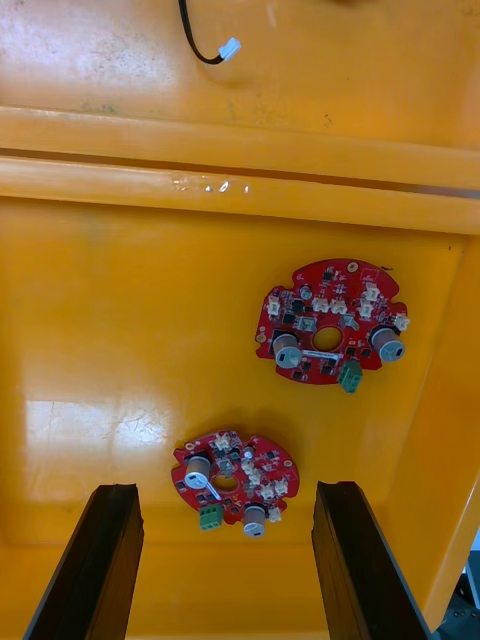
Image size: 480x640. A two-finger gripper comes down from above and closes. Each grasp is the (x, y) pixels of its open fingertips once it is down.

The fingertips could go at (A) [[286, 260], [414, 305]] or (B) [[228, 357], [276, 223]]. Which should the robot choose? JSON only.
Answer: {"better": "A", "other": "misses"}

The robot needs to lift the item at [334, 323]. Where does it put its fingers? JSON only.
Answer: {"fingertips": [[277, 367], [351, 244]]}

